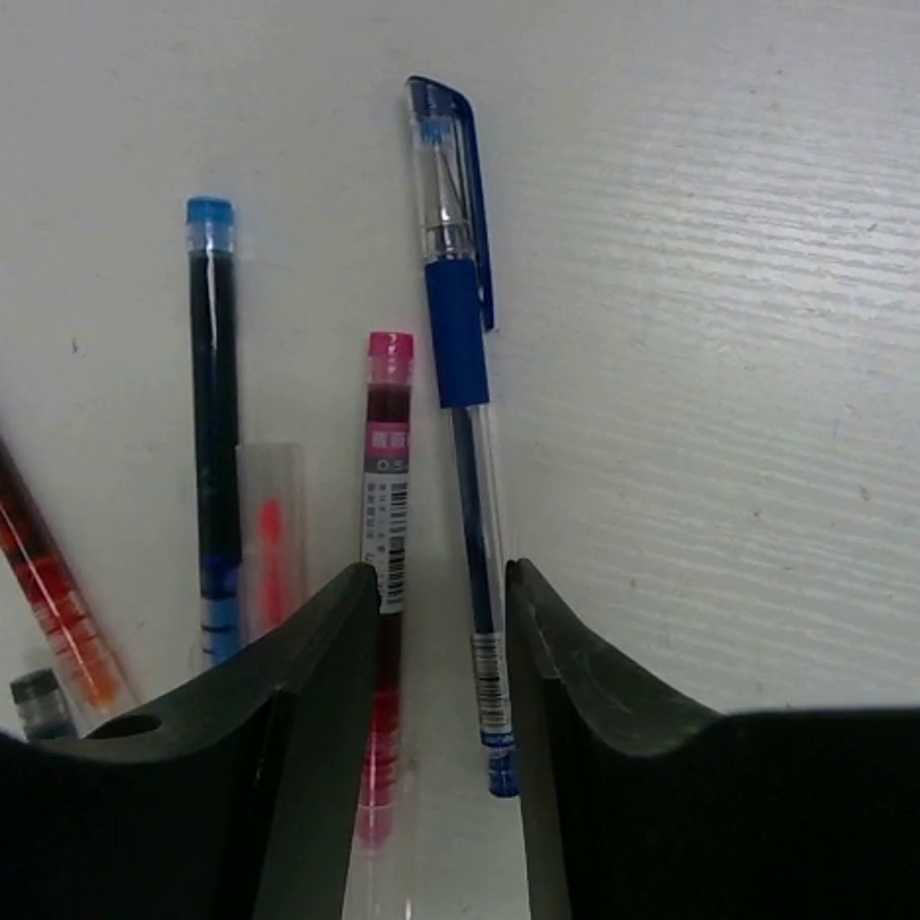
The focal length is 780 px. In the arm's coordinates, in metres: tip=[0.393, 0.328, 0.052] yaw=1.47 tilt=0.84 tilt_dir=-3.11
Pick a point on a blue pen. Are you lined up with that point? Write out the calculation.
Blue pen: pixel (453, 246)
Going straight down, the gripper lands at: (457, 563)
Offset right in the image ≈ 0.002 m
Offset up in the image ≈ 0.066 m
Image right, in the arm's axes = (cos(yaw), sin(yaw)) = (cos(1.47), sin(1.47)) = (0.101, 0.995)
Image up, in the arm's axes = (-sin(yaw), cos(yaw)) = (-0.995, 0.101)
Move = offset right * image right + offset up * image up = 0.002 * (0.101, 0.995) + 0.066 * (-0.995, 0.101) = (-0.065, 0.009) m
New position = tip + move = (0.393, 0.328) + (-0.065, 0.009) = (0.328, 0.337) m
Length of the move = sqrt((-0.065)^2 + 0.009^2) = 0.066 m
Lined up (within 0.02 m)? 0.066 >= 0.02, so no
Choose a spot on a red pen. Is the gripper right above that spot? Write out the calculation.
Red pen: pixel (388, 437)
Going straight down, the gripper lands at: (457, 563)
Offset right in the image ≈ -0.013 m
Offset up in the image ≈ 0.027 m
Image right, in the arm's axes = (cos(yaw), sin(yaw)) = (cos(1.47), sin(1.47)) = (0.101, 0.995)
Image up, in the arm's axes = (-sin(yaw), cos(yaw)) = (-0.995, 0.101)
Move = offset right * image right + offset up * image up = -0.013 * (0.101, 0.995) + 0.027 * (-0.995, 0.101) = (-0.028, -0.010) m
New position = tip + move = (0.393, 0.328) + (-0.028, -0.010) = (0.365, 0.318) m
Length of the move = sqrt((-0.028)^2 + (-0.010)^2) = 0.030 m
Lined up (within 0.02 m)? 0.030 >= 0.02, so no
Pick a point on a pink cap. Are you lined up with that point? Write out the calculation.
Pink cap: pixel (392, 348)
Going straight down, the gripper lands at: (457, 563)
Offset right in the image ≈ -0.012 m
Offset up in the image ≈ 0.046 m
Image right, in the arm's axes = (cos(yaw), sin(yaw)) = (cos(1.47), sin(1.47)) = (0.101, 0.995)
Image up, in the arm's axes = (-sin(yaw), cos(yaw)) = (-0.995, 0.101)
Move = offset right * image right + offset up * image up = -0.012 * (0.101, 0.995) + 0.046 * (-0.995, 0.101) = (-0.047, -0.007) m
New position = tip + move = (0.393, 0.328) + (-0.047, -0.007) = (0.346, 0.321) m
Length of the move = sqrt((-0.047)^2 + (-0.007)^2) = 0.048 m
Lined up (within 0.02 m)? 0.048 >= 0.02, so no
